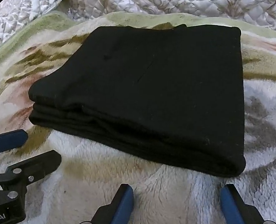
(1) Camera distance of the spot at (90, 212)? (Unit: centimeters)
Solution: approx. 11.3 cm
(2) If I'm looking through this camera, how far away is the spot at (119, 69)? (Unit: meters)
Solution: approx. 0.187 m
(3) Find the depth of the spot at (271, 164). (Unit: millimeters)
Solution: approx. 108 mm
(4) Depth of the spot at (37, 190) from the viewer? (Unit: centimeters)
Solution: approx. 13.5 cm
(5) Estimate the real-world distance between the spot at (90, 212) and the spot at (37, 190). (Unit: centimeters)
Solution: approx. 5.7 cm
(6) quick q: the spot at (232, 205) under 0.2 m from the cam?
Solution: yes
